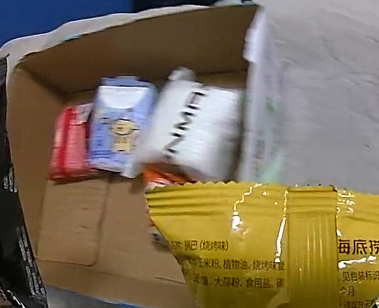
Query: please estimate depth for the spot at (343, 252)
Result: Maybe 7.5 centimetres.
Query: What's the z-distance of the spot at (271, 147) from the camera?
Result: About 29.9 centimetres from the camera.
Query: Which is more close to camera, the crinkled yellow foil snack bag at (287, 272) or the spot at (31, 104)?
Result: Going with the crinkled yellow foil snack bag at (287, 272).
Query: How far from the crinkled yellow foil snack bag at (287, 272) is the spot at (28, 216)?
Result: About 44.2 centimetres apart.
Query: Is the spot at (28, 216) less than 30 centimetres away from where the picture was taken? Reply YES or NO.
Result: NO.
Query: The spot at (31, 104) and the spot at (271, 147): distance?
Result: ~33.3 centimetres
